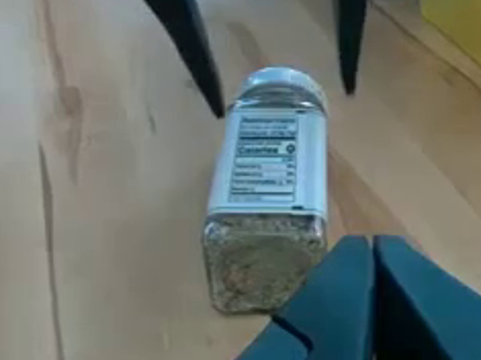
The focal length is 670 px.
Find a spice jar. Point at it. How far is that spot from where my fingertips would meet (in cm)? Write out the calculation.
Where the fingertips would meet: at (384, 275), depth ≈ 10.9 cm
Spice jar: at (267, 219), depth ≈ 22.4 cm
Forward = object depth − fingertip depth = 22.4 − 10.9 = 11.5 cm
Right of the fingertips ≈ -2.8 cm
Down from the fingertips ≈ 0.1 cm
Total distance = √(forward² + right² + down²) = √(11.5² + (-2.8)² + 0.1²) = 11.8 cm
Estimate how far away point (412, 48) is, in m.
0.41
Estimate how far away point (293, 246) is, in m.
0.23
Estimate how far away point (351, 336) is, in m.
0.07
